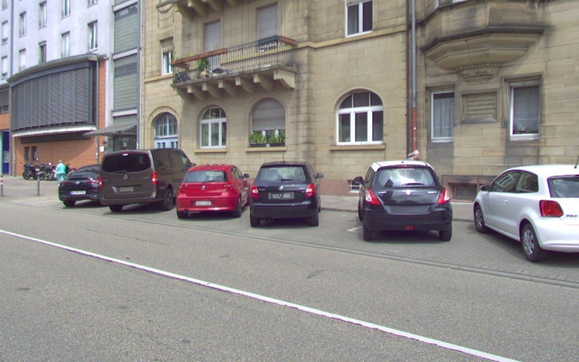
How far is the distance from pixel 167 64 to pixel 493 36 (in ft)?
55.1

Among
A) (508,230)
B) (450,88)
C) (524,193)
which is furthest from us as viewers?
(450,88)

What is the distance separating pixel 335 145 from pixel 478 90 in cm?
520

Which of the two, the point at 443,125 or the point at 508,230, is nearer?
the point at 508,230

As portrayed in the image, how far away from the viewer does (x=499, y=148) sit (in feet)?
43.9

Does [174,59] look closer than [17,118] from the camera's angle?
Yes

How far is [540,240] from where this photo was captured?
742cm

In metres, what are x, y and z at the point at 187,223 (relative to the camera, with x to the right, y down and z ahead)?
(-2.61, 1.04, 12.20)

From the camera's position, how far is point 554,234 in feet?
23.3

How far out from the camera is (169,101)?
23.1m

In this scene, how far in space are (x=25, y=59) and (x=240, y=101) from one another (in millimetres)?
24076

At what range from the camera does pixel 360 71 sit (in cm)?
1610

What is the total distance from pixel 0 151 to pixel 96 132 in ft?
59.7

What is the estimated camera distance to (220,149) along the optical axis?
20.2 metres

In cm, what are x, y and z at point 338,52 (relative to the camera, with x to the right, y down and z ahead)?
(172, -443, 1666)

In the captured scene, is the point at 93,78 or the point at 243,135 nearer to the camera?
the point at 243,135

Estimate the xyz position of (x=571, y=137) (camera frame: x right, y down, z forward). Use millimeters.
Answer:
(7173, -1098, 12239)

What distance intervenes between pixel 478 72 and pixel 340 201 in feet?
18.6

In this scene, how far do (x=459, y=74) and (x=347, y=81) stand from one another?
392 cm

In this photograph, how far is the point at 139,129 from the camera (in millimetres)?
24884

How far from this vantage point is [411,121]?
49.2ft

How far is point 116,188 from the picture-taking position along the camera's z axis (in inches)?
545

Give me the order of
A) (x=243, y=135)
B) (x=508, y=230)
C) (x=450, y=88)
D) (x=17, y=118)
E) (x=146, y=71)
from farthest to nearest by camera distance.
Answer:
(x=17, y=118)
(x=146, y=71)
(x=243, y=135)
(x=450, y=88)
(x=508, y=230)
